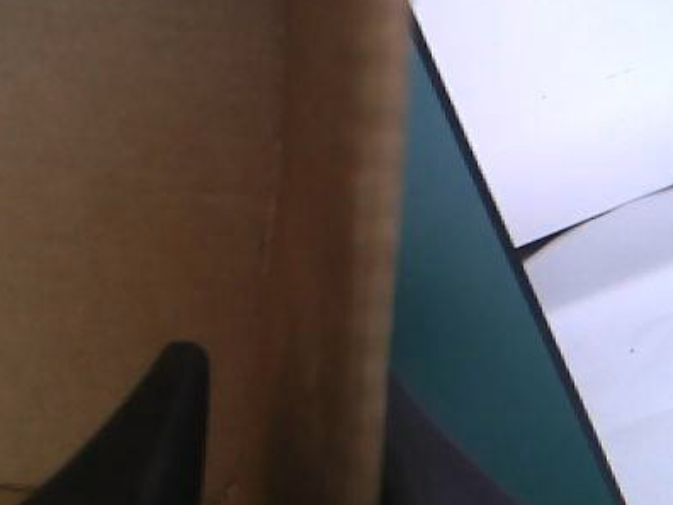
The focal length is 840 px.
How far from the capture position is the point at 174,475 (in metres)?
0.090

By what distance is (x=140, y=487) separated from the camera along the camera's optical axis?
0.082m

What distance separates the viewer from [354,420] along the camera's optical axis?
3.95 inches

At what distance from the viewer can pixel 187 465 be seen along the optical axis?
100 millimetres

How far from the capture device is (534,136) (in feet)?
0.812

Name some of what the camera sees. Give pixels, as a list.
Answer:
- wall (333, 155)

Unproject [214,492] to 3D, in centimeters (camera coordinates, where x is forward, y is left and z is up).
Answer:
(19.7, 2.8, -5.5)

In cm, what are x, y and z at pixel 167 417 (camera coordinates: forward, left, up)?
(9.5, 1.9, -1.9)

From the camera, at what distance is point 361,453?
0.095m

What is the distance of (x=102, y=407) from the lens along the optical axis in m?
0.191

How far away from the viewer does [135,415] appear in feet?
0.314

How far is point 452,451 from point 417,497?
0.038 feet
